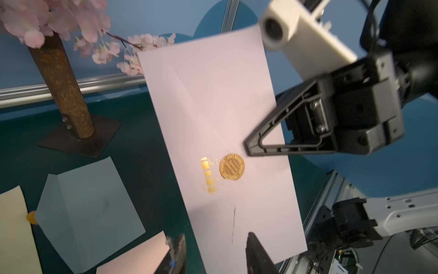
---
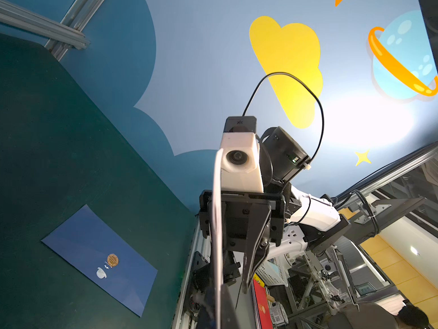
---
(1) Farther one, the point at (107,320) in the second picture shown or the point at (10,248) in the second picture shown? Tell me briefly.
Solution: That would be the point at (107,320) in the second picture shown.
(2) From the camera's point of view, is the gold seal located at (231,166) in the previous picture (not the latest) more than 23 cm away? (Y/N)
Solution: N
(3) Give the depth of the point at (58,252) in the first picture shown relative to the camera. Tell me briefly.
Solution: Estimated at 27.5 cm.
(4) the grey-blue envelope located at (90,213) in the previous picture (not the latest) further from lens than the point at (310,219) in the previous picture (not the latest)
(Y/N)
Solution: N
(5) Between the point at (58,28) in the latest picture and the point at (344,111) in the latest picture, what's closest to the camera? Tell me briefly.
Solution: The point at (58,28) in the latest picture is nearer the lens.
